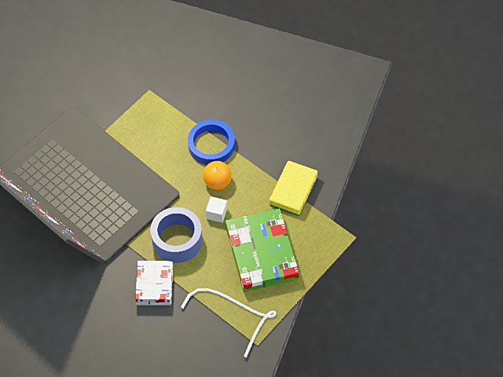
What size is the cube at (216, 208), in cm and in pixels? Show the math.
True size: about 4.4 cm
Edge pixels: (213, 220), (219, 199)
Apparent size = sqrt((219 - 213)^2 + (220 - 199)^2) = 22 px
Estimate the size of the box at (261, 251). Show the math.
True size: about 15.7 cm
Edge pixels: (252, 214), (271, 285)
Apparent size = sqrt((271 - 252)^2 + (285 - 214)^2) = 73 px
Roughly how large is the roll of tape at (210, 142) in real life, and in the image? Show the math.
True size: about 9.9 cm
Edge pixels: (188, 142), (234, 142)
Apparent size = 234 - 188 = 46 px
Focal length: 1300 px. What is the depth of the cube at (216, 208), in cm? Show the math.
Depth = focal length * true size / apparent size = 1300 * 4.4 / 22 = 260.0 cm
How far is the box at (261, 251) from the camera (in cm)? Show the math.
Depth = focal length * true size / apparent size = 1300 * 15.7 / 73 = 279.6 cm
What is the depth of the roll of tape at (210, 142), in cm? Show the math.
Depth = focal length * true size / apparent size = 1300 * 9.9 / 46 = 279.8 cm
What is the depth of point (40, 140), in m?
2.776
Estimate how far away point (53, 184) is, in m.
2.720
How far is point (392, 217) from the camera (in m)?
3.548
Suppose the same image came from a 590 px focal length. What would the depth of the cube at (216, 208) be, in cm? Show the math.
Depth = focal length * true size / apparent size = 590 * 4.4 / 22 = 118.0 cm
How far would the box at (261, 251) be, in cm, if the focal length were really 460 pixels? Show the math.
Depth = focal length * true size / apparent size = 460 * 15.7 / 73 = 98.9 cm
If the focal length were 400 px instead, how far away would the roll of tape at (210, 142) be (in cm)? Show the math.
Depth = focal length * true size / apparent size = 400 * 9.9 / 46 = 86.1 cm
